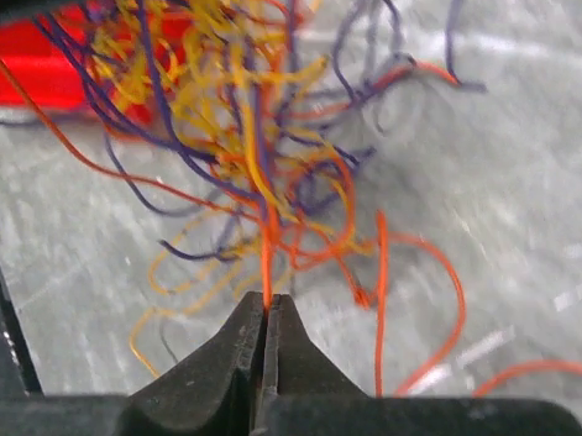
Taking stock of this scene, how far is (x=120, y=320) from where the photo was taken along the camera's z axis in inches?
10.60

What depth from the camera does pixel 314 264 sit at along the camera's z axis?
232 mm

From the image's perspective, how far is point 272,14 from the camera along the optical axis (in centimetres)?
26.7

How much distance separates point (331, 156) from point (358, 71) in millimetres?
41

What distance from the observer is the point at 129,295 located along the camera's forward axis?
0.270 m

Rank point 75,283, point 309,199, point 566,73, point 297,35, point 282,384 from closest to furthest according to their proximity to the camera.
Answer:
1. point 282,384
2. point 566,73
3. point 309,199
4. point 297,35
5. point 75,283

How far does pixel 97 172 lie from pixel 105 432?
0.282m

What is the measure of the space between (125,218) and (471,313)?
0.583 feet

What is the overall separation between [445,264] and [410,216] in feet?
0.079

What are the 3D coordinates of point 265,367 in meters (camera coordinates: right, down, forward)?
(-0.004, 0.026, 0.091)

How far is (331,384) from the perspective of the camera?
0.082m

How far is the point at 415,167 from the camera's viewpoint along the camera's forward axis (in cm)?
22.3

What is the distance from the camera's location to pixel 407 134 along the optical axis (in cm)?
22.7

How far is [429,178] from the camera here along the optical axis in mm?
220

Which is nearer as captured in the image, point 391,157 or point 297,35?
point 391,157

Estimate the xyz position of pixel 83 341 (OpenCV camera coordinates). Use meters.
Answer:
(-0.109, 0.065, 0.277)

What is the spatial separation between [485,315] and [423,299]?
0.024 m

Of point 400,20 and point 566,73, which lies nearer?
point 566,73

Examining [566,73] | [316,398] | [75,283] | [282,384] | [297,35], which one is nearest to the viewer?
[316,398]

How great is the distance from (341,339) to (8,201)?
22.3 cm

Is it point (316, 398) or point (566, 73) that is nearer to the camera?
point (316, 398)

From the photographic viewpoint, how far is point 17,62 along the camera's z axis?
10.66 inches

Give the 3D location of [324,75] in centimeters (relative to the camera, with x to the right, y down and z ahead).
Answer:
(1.5, -6.5, 24.9)
